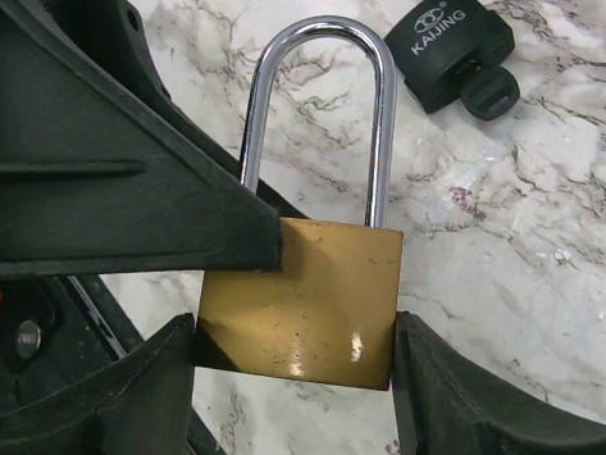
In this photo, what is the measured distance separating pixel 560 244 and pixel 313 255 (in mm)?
157

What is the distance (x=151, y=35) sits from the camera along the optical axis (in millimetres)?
417

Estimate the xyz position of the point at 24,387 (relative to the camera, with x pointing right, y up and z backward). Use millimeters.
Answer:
(-223, -129, -401)

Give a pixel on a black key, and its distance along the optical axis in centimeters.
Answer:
(488, 94), 25.4 centimeters

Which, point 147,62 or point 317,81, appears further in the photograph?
point 317,81

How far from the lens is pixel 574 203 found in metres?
0.240

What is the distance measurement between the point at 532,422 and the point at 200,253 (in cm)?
7.7

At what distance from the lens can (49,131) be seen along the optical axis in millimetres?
119

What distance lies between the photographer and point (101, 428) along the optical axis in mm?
73

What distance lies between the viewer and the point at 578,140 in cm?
24.6

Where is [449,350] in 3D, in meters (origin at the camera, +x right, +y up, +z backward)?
(0.032, -0.027, -0.108)

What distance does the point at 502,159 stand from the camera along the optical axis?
26.2 cm

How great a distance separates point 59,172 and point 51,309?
1.072 feet

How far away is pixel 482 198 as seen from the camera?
263 millimetres

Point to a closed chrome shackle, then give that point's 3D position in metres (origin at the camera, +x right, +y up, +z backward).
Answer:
(322,26), at (0.006, 0.063, -0.163)

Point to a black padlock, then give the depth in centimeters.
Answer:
[447,33], 26.2 centimeters

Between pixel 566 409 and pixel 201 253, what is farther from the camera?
pixel 566 409

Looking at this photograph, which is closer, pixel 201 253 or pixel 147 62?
pixel 201 253

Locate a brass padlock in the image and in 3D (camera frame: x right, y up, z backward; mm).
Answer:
[308, 297], at (2, -19, -138)

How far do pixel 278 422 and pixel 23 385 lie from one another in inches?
9.39

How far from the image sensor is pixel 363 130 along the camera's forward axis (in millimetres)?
306
